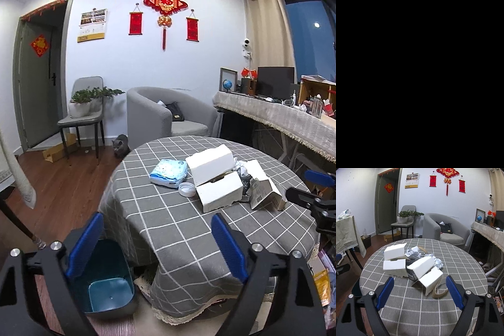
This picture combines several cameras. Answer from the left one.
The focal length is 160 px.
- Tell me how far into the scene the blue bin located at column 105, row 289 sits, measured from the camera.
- 46.6 centimeters
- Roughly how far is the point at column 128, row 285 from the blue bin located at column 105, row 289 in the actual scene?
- 10.1 centimeters
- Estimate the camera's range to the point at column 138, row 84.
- 151.2 centimeters
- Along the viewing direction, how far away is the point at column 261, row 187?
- 23.0 centimeters
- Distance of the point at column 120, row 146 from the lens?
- 144.8 centimeters
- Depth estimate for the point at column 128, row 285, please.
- 50.2 centimeters
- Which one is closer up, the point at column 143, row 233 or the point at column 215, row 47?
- The point at column 143, row 233
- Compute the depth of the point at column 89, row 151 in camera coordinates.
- 159.1 centimeters
